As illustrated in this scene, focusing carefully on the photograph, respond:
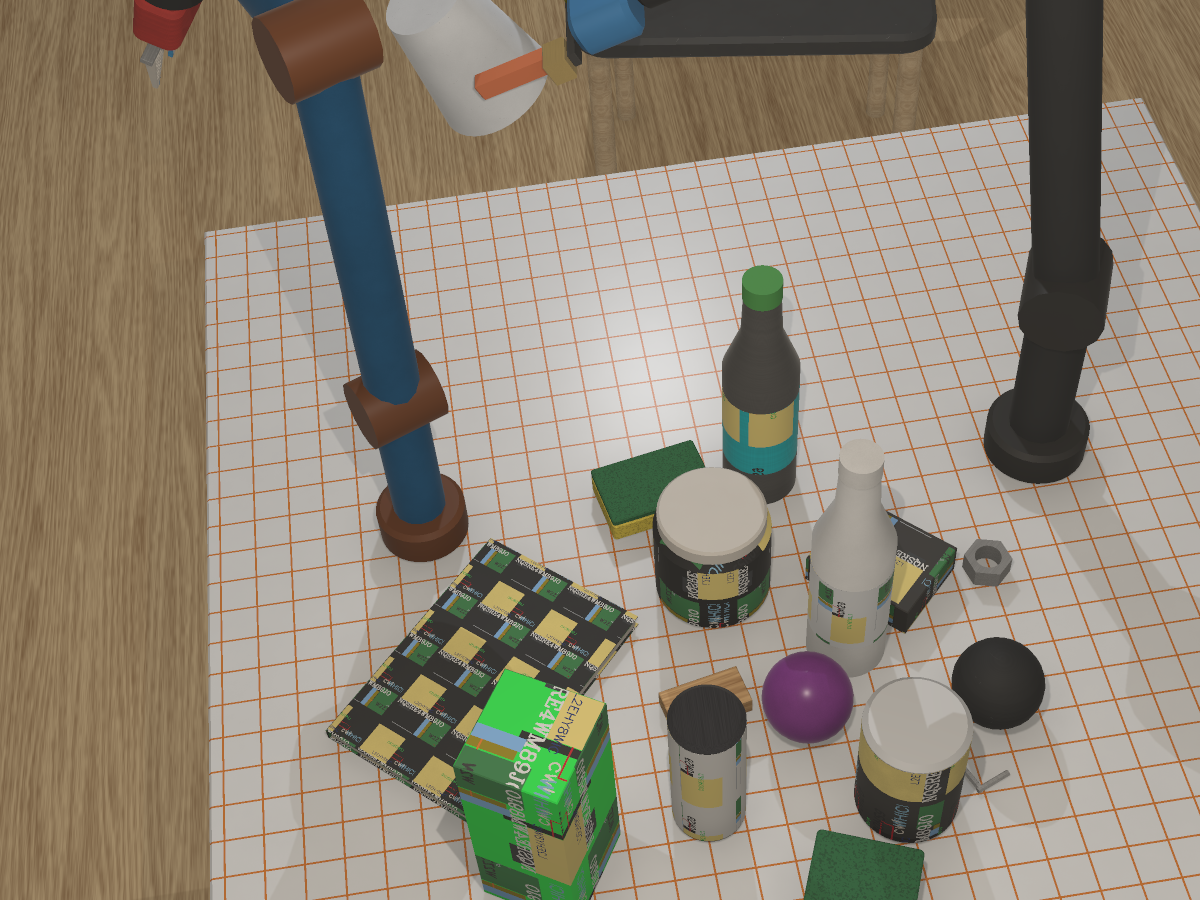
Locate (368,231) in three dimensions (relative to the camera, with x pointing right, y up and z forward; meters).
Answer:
(-0.151, 0.143, 1.172)

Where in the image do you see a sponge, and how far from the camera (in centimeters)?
[640, 486], 144.6 centimeters

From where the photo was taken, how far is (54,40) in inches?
116.77

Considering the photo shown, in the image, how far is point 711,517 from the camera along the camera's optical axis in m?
1.332

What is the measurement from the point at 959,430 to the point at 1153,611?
0.732 feet

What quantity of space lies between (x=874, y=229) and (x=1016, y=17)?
1367 mm

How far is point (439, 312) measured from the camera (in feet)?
5.299

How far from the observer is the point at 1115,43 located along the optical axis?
2.804m

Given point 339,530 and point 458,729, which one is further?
point 339,530

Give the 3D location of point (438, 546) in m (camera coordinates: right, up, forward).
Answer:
(-0.128, -0.077, 1.428)

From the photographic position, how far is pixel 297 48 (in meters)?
1.041

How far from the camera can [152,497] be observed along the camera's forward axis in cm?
235.1

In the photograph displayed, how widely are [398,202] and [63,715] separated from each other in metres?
0.929

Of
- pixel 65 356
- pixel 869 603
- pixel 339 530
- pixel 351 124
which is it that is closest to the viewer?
pixel 351 124

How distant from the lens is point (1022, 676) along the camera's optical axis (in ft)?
4.180

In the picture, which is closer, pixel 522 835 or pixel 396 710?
pixel 522 835

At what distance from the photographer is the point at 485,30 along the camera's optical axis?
4.165 feet

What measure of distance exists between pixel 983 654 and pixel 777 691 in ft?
0.492
